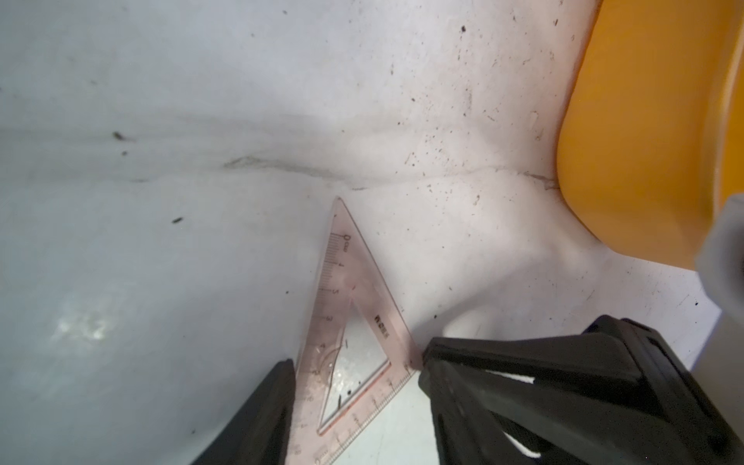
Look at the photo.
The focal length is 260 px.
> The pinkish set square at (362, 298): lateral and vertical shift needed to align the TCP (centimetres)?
0.2 centimetres to the left, 1.4 centimetres up
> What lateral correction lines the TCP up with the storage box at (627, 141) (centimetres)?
13.5 centimetres to the right
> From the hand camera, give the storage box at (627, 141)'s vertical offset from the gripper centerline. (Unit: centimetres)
6.6 centimetres up
